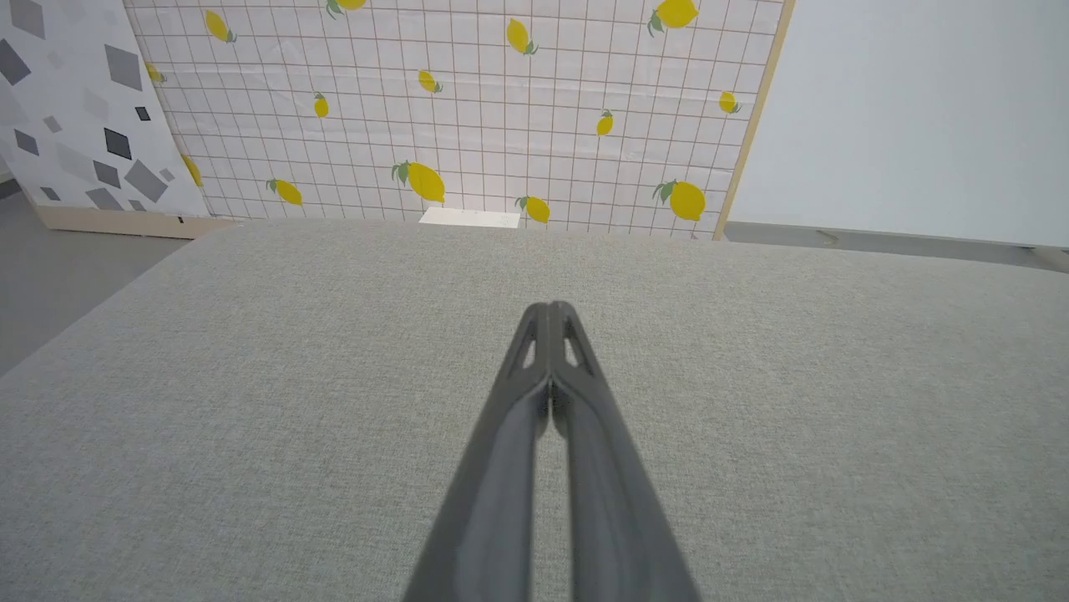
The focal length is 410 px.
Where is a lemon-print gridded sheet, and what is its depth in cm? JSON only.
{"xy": [458, 111], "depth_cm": 85.7}
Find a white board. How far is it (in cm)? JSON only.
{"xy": [911, 140], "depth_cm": 98.9}
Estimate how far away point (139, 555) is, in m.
0.174
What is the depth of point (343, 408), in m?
0.243
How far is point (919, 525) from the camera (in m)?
0.194
